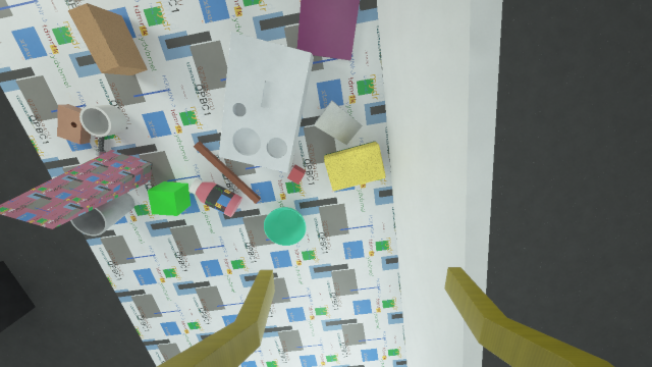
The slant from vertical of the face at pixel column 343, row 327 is 90 degrees.
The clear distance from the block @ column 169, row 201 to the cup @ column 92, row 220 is 6.5 centimeters.
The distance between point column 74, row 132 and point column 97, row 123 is 4.3 centimeters.
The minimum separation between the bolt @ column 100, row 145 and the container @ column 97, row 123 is 0.9 centimeters.
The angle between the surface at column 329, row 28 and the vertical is 90 degrees.
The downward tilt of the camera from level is 70 degrees.
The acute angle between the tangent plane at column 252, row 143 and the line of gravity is 90 degrees.
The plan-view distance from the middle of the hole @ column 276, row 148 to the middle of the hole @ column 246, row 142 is 5.3 centimeters.
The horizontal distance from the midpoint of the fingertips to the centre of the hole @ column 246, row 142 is 16.0 centimeters.
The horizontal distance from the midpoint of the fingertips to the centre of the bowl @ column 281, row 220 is 20.7 centimeters.
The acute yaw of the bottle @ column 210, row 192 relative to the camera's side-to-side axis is 30 degrees.
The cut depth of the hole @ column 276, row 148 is 1.0 centimeters.
